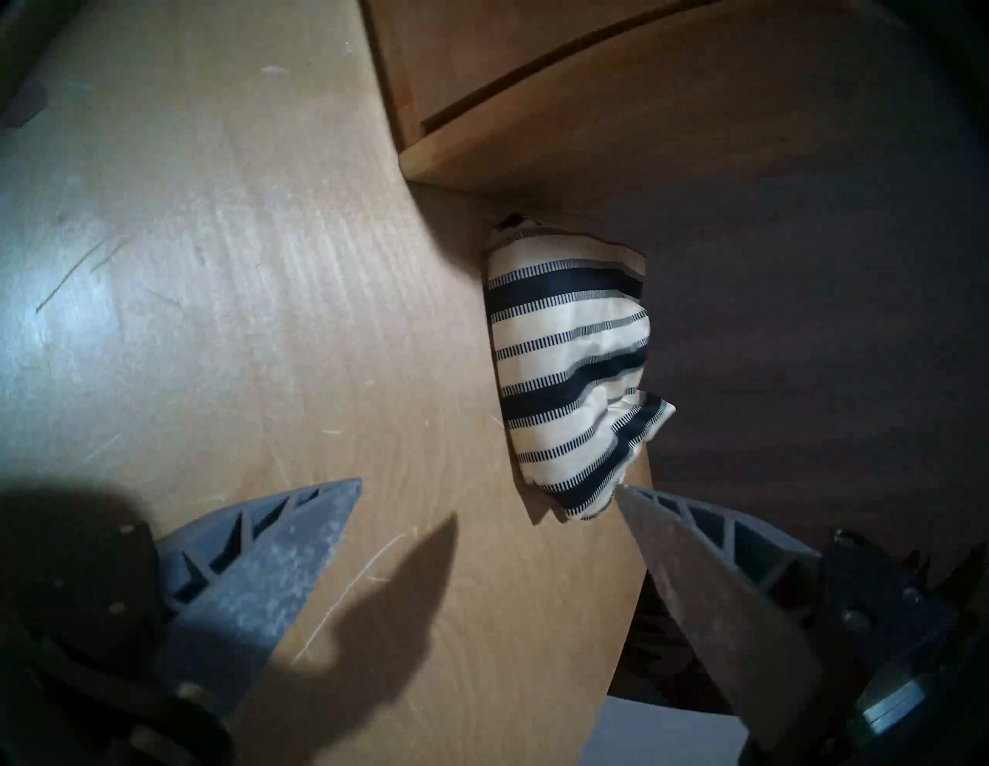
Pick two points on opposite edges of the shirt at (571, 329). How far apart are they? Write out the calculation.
Physical size ≈ 17.7 cm
Opposite edges: (550, 222), (607, 507)
Apparent size = √((607 - 550)² + (507 - 222)²) = 291 px
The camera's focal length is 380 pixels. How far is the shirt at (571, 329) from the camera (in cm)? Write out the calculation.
Depth = focal length × physical size / apparent size = 380 × 17.7 / 291 = 23.1 cm
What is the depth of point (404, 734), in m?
0.130
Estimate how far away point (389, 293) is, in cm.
15.0
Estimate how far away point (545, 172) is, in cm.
19.8
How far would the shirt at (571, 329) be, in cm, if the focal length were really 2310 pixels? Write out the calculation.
Depth = focal length × physical size / apparent size = 2310 × 17.7 / 291 = 140.5 cm
